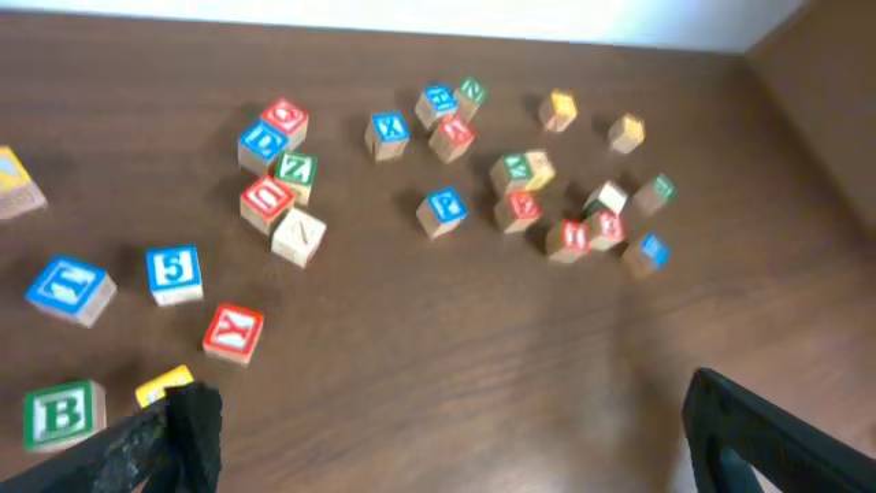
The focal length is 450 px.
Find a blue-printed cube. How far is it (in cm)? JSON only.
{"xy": [171, 262], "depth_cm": 30.3}
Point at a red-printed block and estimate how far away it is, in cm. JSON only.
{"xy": [284, 115], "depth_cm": 38.6}
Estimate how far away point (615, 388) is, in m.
0.432
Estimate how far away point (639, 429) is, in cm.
42.3
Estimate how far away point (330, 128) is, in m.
0.437
